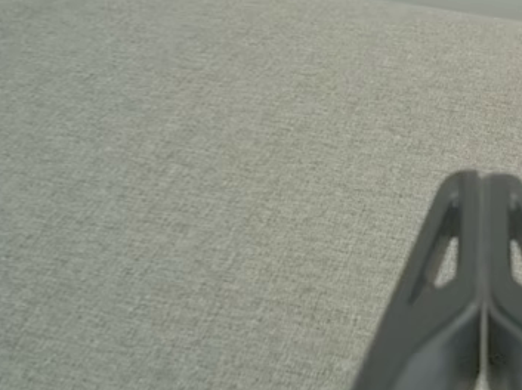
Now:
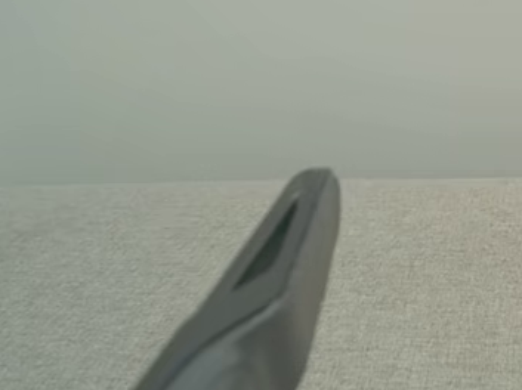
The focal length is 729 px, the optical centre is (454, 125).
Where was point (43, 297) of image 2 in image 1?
[50, 85]
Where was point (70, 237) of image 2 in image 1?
[80, 21]
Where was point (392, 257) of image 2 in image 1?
[430, 98]
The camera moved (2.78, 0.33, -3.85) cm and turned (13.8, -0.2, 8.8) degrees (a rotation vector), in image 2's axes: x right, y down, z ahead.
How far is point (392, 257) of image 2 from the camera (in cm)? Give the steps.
In image 1: (430, 98)
Lens distortion: small
With the camera's turn undone = (430, 98) rotated by (-13.8, 0.2, -8.8) degrees = (442, 279)
Shift in x = 442 - 392 = 50 px
Pixels from centre = 442 - 454 = -12 px
Depth = (focal length * move right - pixels from centre * move ahead) / shift = (729 * 2.78 - (-12) * (-3.85)) / 50 = (2026.62 - 46.2) / 50 = 1980.42 / 50 = 39.6 cm
